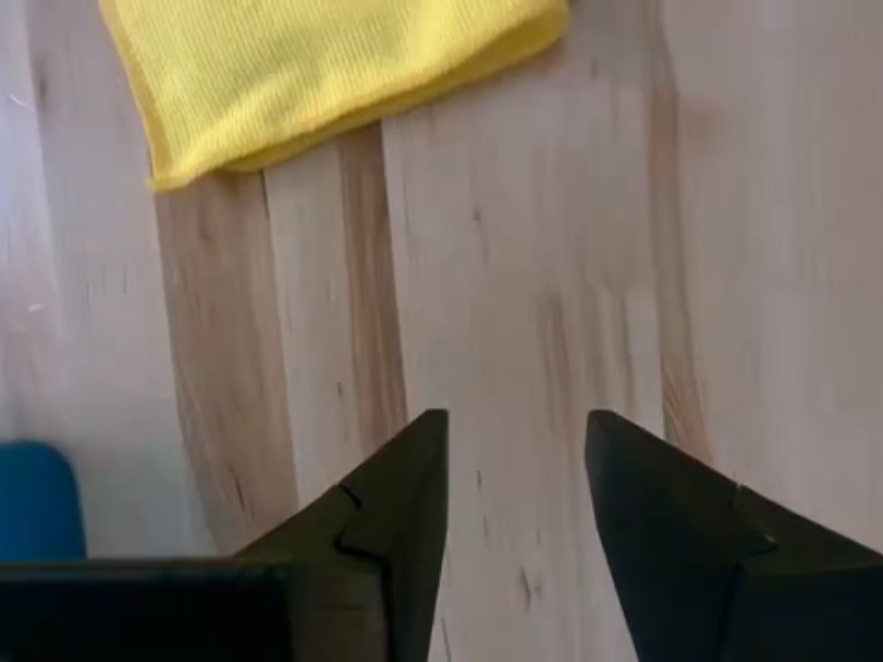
<question>Is the towel at (322,67) to the gripper's left or to its right?</question>
<answer>left</answer>
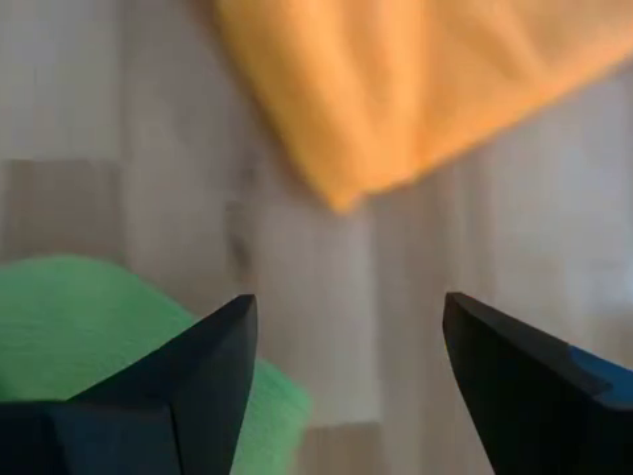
<question>Is the green cloth at (30,335) to the gripper's left or to its right?</question>
<answer>left</answer>
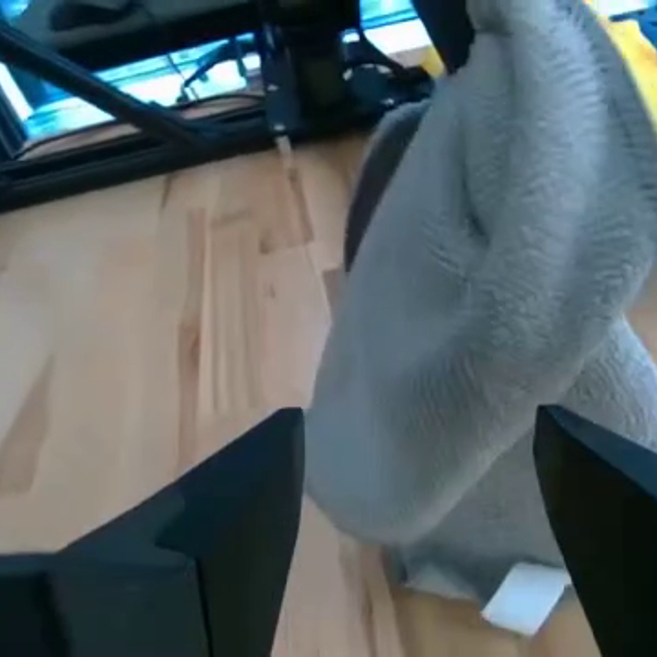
<question>Is the small white tag to the gripper's left or to its right?</question>
<answer>right</answer>
